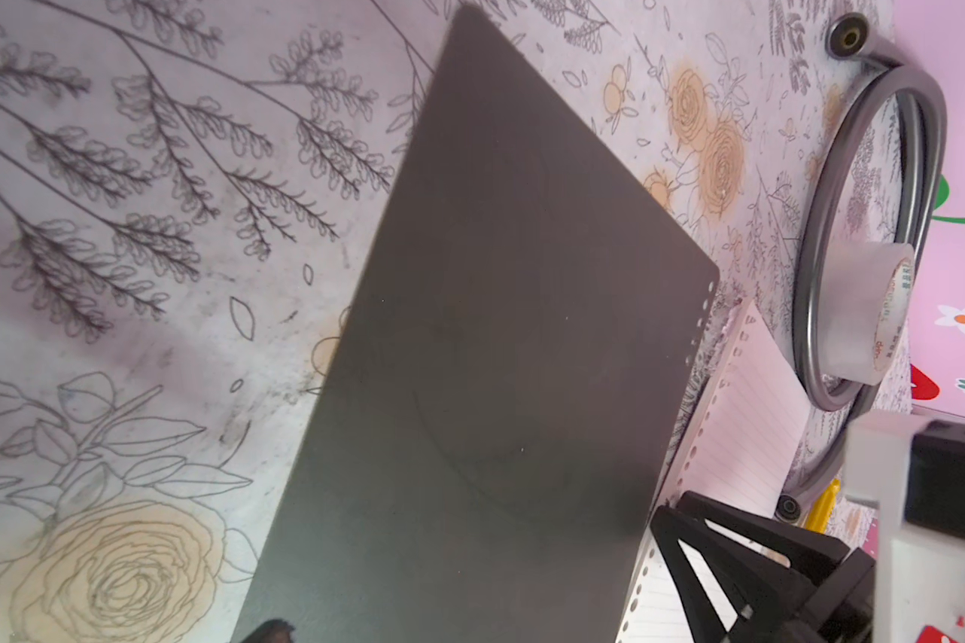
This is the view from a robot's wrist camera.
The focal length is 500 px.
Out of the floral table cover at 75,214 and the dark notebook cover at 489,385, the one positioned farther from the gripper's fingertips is the floral table cover.
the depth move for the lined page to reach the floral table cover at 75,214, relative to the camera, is closer
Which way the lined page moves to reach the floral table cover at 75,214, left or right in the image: left.
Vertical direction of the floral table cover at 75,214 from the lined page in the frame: up
